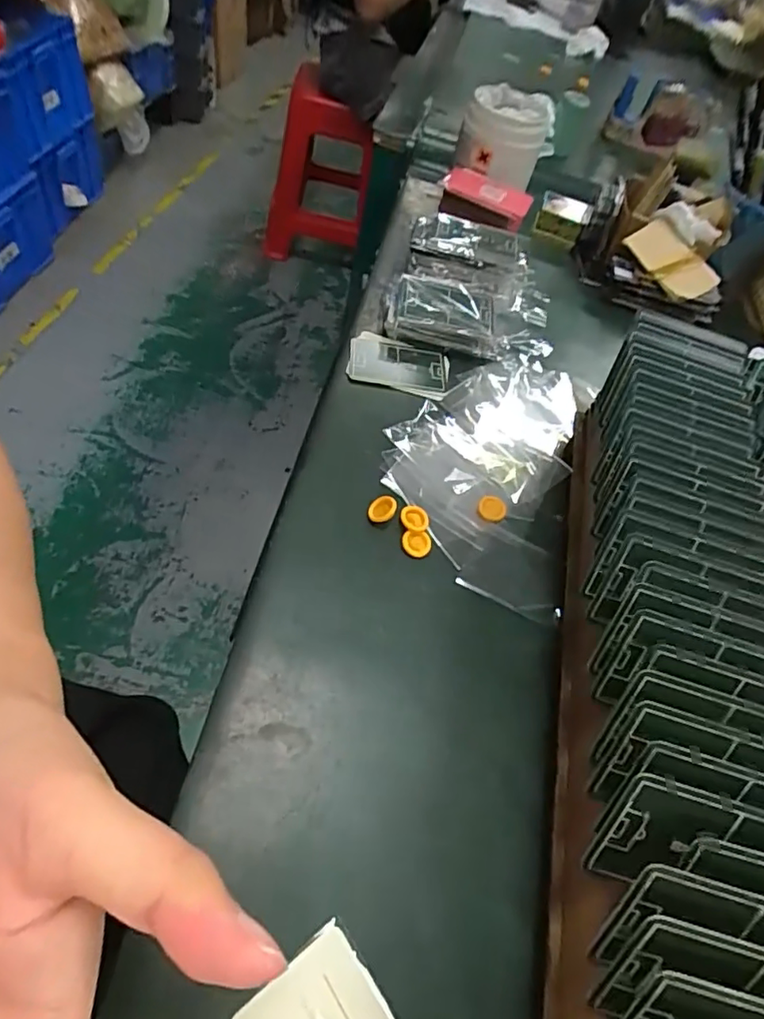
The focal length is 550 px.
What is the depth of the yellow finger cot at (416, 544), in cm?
37.0
